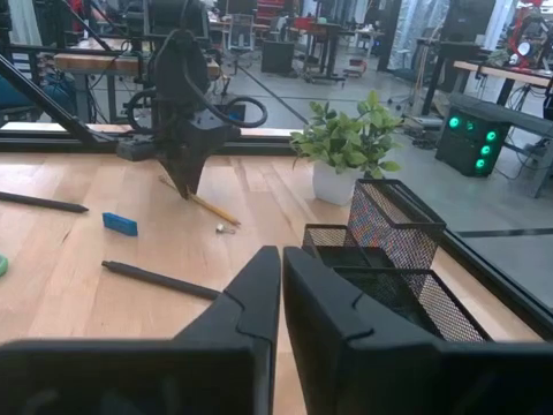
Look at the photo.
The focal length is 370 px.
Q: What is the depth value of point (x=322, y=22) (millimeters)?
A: The depth is 4637 millimeters.
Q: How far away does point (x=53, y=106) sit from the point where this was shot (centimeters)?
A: It's 62.6 centimeters away.
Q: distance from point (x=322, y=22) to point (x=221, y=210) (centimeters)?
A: Straight line: 473.7 centimeters.
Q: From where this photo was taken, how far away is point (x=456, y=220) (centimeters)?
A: 252.7 centimeters.
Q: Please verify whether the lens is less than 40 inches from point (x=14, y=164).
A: yes
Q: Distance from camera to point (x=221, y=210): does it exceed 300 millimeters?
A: yes
